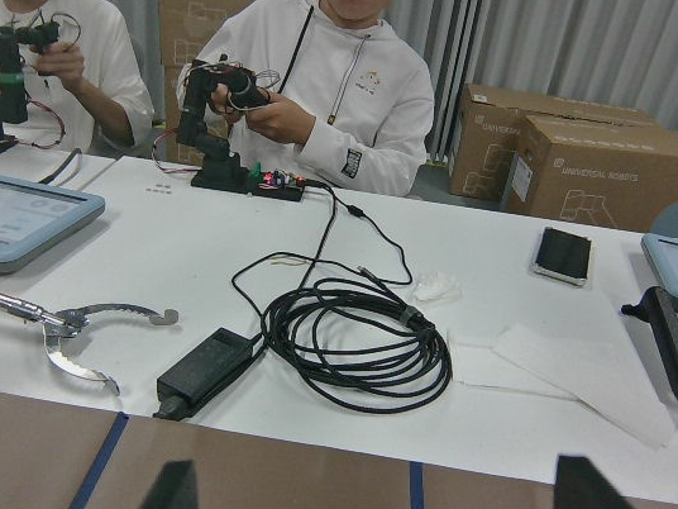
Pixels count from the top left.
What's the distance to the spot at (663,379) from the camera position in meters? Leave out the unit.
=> 0.71
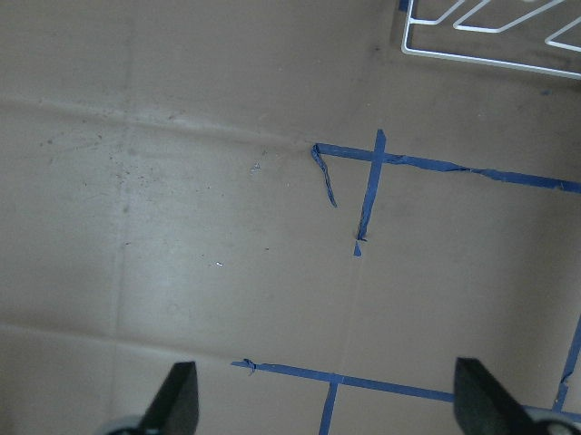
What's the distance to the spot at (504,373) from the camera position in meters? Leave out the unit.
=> 0.45
